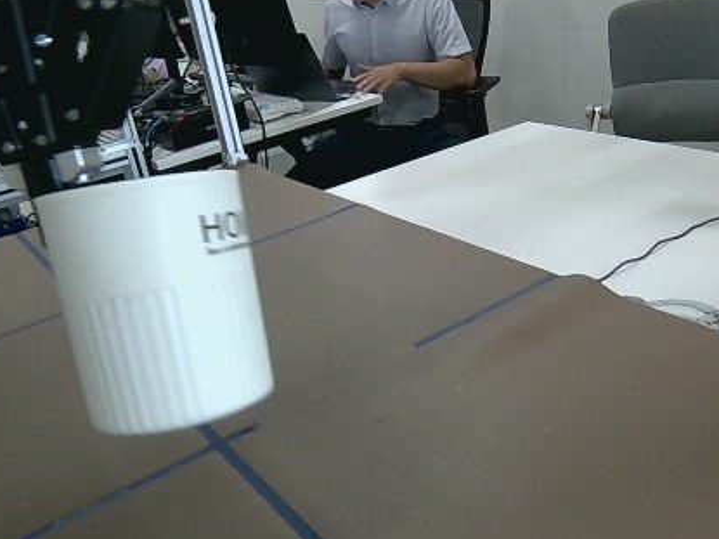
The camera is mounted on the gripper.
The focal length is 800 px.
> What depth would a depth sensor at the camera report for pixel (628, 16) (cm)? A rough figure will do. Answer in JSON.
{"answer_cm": 241}
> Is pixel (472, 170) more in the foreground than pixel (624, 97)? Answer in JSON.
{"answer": true}
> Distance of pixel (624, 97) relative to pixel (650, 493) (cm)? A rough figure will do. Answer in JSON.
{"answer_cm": 213}
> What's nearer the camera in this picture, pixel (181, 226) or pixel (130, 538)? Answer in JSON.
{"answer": "pixel (181, 226)"}
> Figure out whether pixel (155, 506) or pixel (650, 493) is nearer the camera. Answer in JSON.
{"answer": "pixel (650, 493)"}
